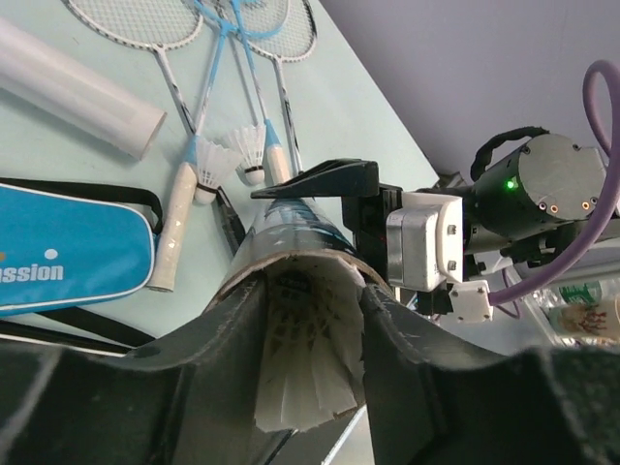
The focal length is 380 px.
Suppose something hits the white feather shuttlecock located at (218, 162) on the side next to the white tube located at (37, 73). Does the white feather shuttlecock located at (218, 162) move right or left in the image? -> Right.
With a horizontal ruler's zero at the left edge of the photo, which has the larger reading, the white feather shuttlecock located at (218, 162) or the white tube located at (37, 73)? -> The white feather shuttlecock.
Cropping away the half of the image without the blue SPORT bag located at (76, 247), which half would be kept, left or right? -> Left.
